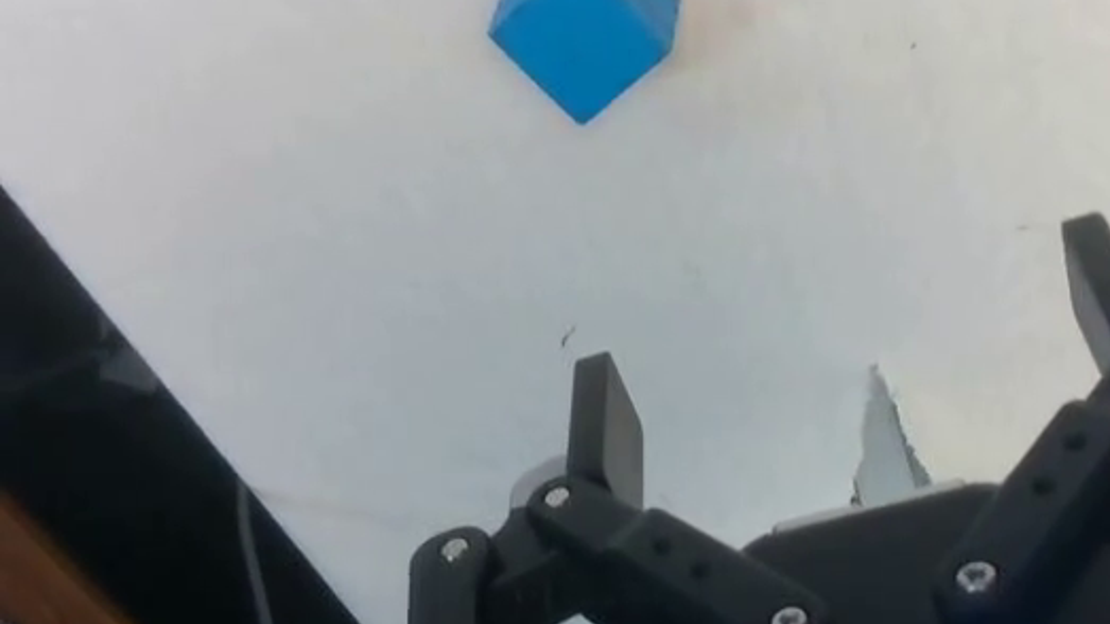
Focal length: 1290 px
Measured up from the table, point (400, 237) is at 0 cm.
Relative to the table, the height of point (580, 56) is 5 cm.
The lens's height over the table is 49 cm.
